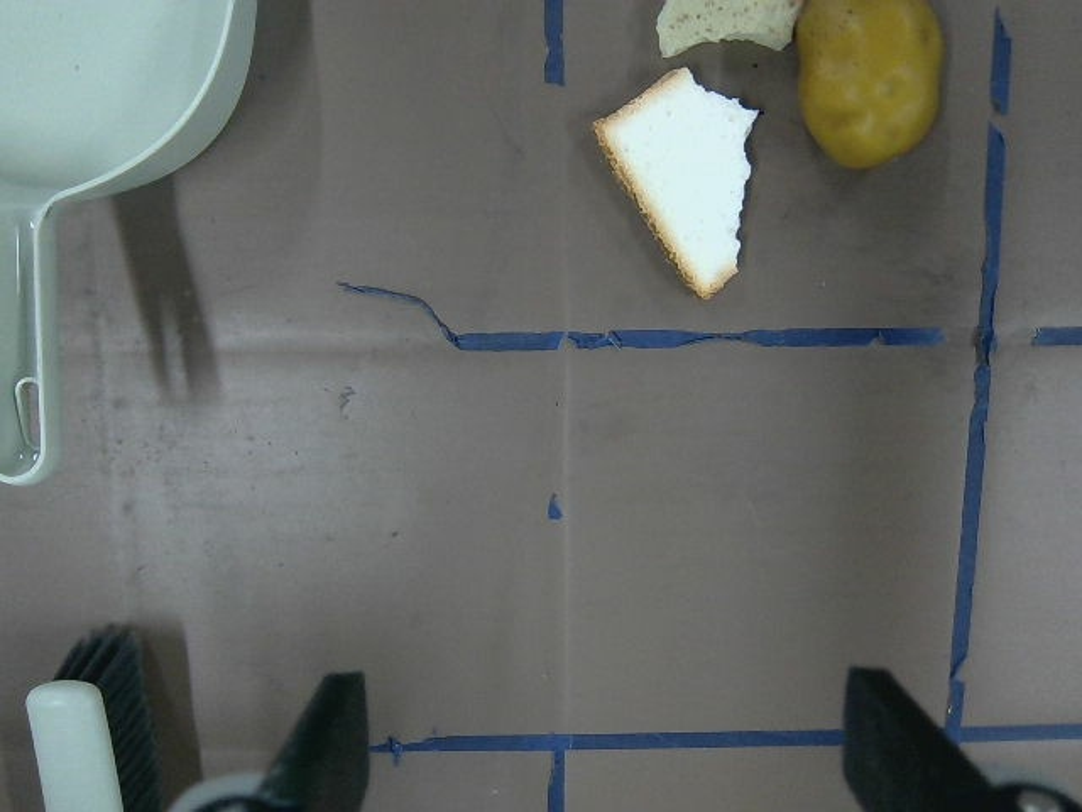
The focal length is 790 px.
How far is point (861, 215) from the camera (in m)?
0.426
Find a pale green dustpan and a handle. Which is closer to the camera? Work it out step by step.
Pale green dustpan: at (122, 88), depth ≈ 40.9 cm
Handle: at (27, 244), depth ≈ 35.9 cm
Comparison: 35.9 < 40.9
Closer: handle
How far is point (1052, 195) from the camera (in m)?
0.425
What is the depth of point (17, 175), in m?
0.414
